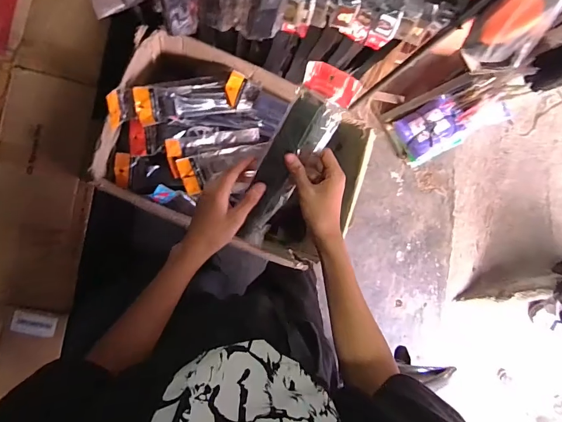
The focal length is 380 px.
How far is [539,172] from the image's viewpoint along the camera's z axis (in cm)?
189.5

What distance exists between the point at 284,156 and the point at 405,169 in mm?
1225

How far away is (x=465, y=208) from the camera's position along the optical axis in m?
1.71

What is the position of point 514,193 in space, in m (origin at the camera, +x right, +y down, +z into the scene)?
(1.181, -0.087, 1.898)

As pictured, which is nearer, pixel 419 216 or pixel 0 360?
pixel 0 360

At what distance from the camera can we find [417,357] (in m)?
1.70

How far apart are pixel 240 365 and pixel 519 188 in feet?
6.39

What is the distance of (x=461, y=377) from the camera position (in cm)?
184.0

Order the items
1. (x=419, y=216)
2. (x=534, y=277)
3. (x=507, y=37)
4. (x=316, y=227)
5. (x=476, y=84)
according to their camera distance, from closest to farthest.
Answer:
(x=316, y=227) < (x=507, y=37) < (x=476, y=84) < (x=419, y=216) < (x=534, y=277)

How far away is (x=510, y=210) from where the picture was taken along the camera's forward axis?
1.87 meters

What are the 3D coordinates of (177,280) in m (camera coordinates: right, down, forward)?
(-0.140, 0.094, 0.508)

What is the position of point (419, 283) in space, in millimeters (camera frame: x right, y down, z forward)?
(612, 322, 1667)

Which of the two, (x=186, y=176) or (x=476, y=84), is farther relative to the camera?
(x=476, y=84)

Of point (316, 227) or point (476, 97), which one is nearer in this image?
point (316, 227)

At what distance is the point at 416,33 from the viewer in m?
0.74

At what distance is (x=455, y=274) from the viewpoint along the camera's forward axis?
1.69 meters

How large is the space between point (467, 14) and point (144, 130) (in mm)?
676

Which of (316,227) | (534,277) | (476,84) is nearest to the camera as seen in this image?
(316,227)

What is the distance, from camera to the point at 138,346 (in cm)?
47.5

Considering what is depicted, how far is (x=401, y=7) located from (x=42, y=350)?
1014mm

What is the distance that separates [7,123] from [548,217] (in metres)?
2.25

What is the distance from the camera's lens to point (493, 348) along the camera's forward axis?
1827mm

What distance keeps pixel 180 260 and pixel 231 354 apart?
148mm
